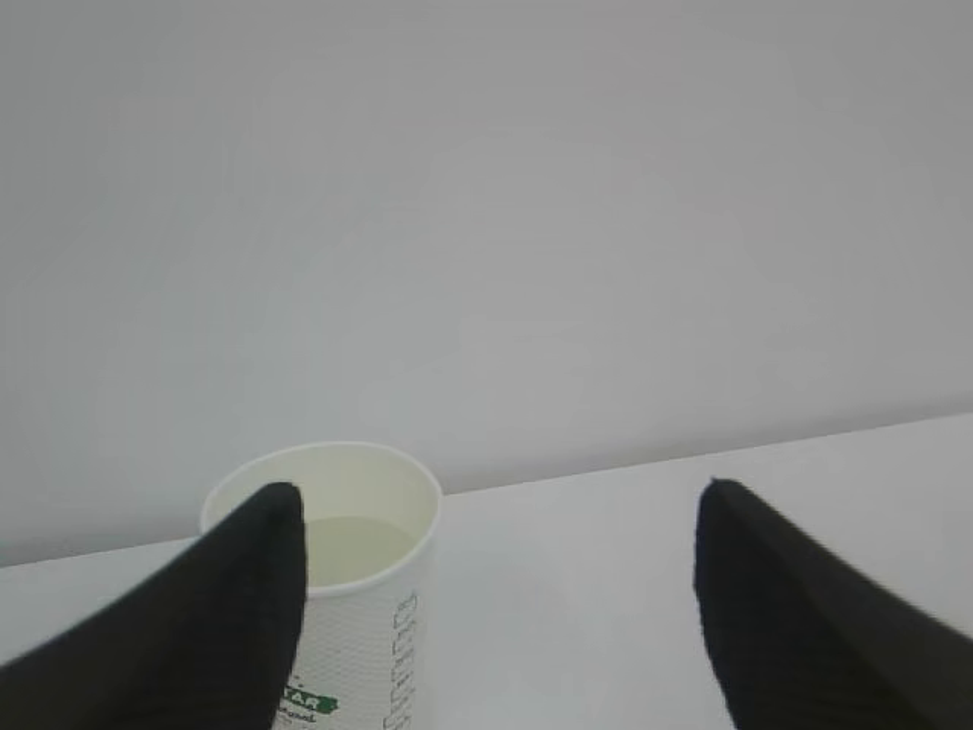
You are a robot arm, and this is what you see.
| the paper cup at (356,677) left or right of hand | Left |
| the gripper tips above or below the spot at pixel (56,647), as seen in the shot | Above |
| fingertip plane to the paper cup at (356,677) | 0.096 m |
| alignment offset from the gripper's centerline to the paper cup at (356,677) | Left 0.047 m, then down 0.126 m |
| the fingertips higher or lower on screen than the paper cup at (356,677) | Higher |
